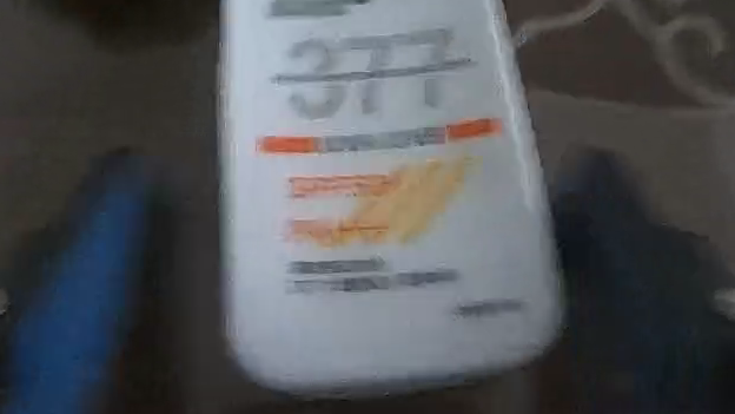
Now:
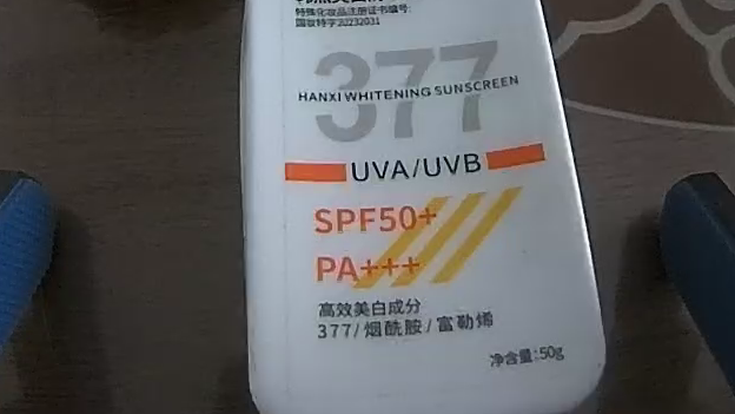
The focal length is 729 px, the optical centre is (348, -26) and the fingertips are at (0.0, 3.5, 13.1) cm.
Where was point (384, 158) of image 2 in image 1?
[352, 132]
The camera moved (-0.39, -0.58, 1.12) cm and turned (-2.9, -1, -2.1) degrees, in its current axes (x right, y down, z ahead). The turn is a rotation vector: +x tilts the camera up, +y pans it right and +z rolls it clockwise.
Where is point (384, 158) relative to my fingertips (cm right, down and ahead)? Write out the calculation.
Match in image 1: (352, 132)
Lens distortion: small
Corrected for the turn = (352, 132) rotated by (2.9, 1, 2.1) degrees = (360, 94)
Parallax in y = 94 − 158 = -64 px
Pixels from centre = 94 − (-26) = 120 px
Depth = (focal length × move down − pixels from centre × move ahead) ÷ parallax = (729 × (-0.58) − 120 × 1.12) ÷ (-64) = (-422.82 − 134.4) ÷ (-64) = -557.22 ÷ (-64) = 8.7 cm
Right of the camera = (x − centre x) × depth ÷ focal length = (384 − 348) × 8.7 ÷ 729 = 0.4 cm
Down from the camera = (y − centre y) × depth ÷ focal length = (158 − (-26)) × 8.7 ÷ 729 = 2.2 cm
From the fingertips = (right, down, depth) − fingertips = (0.4, 2.2, 8.7) − (0.0, 3.5, 13.1) = (0.4, -1.3, -4.4) cm
Between the fingers? no
